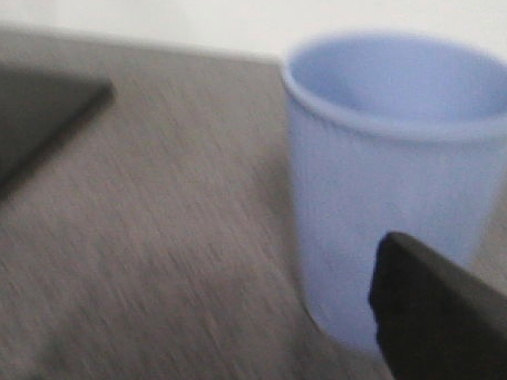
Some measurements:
Prompt: How close are the fingertips to the light-blue ribbed cup at (406, 155), distance-wise?
(a) 0.08 m (b) 0.04 m (c) 0.15 m (d) 0.29 m
Response: (a) 0.08 m

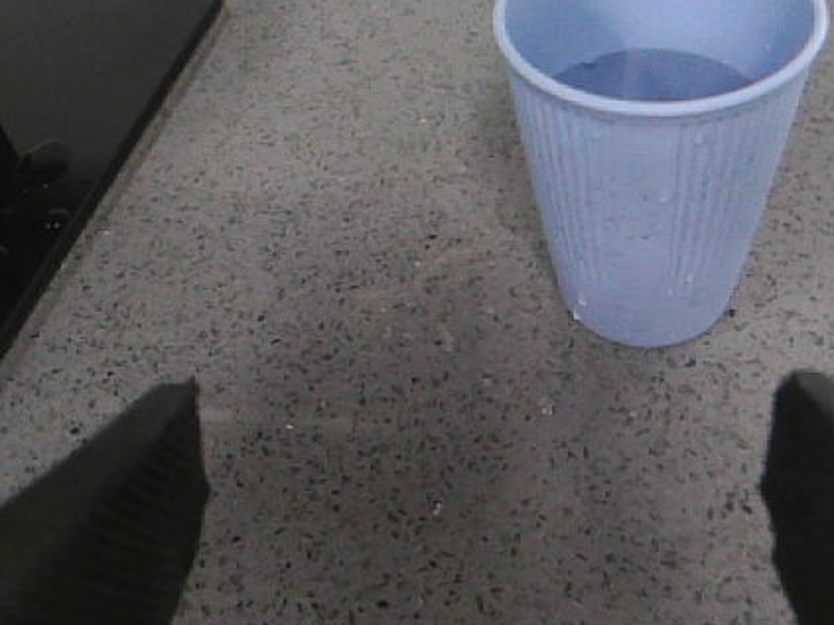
Prompt: How close are the fingertips to the light-blue ribbed cup at (649, 184), distance-wise?
(a) 0.13 m (b) 0.03 m (c) 0.06 m (d) 0.26 m
Response: (a) 0.13 m

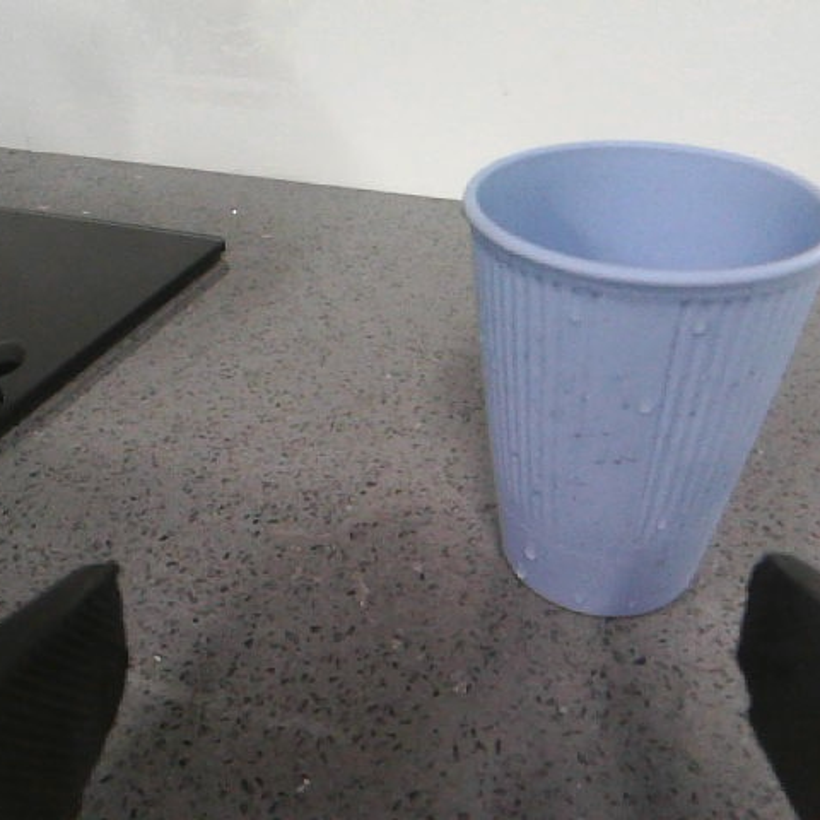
Prompt: How close are the fingertips to the light-blue ribbed cup at (627, 482), distance-wise?
(a) 0.01 m (b) 0.07 m (c) 0.02 m (d) 0.04 m
Response: (b) 0.07 m

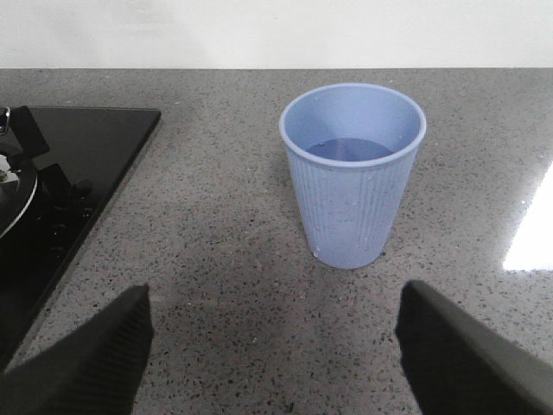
Prompt: How close are the fingertips to the light-blue ribbed cup at (350, 181), distance-wise?
(a) 0.35 m (b) 0.07 m (c) 0.12 m (d) 0.20 m
Response: (c) 0.12 m

